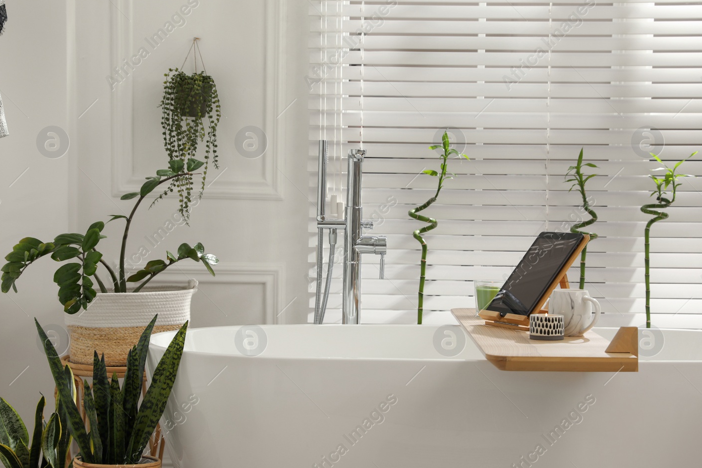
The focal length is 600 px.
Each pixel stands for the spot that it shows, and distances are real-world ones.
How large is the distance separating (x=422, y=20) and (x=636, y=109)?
837 millimetres

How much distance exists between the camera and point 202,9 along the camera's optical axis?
2096mm

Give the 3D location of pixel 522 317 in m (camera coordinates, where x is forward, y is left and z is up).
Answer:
(1.54, -0.44, -0.22)

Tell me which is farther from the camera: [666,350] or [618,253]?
[618,253]

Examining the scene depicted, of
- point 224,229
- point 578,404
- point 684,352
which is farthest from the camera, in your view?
point 224,229

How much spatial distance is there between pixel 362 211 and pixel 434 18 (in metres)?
0.78

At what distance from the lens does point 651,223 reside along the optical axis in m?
2.06

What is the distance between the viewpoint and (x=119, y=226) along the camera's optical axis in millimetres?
2068

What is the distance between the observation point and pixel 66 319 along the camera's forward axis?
5.57ft

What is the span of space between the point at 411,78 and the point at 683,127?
999mm

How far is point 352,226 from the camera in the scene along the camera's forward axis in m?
1.83

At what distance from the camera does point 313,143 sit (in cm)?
213

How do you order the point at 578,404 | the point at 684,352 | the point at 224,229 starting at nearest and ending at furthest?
the point at 578,404, the point at 684,352, the point at 224,229

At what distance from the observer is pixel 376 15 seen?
2.16 metres

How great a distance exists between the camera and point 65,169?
2.00m

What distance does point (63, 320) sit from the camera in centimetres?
200

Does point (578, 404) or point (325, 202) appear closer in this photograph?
point (578, 404)

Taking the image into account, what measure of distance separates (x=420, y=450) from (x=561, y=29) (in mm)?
1619

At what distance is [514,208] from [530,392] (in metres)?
1.04

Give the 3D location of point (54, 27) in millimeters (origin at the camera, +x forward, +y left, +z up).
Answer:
(1998, 990, 690)

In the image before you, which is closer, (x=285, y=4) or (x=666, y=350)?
(x=666, y=350)

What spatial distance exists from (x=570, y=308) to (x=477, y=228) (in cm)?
74

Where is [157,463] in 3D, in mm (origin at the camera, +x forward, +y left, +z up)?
(1358, 443, -527)
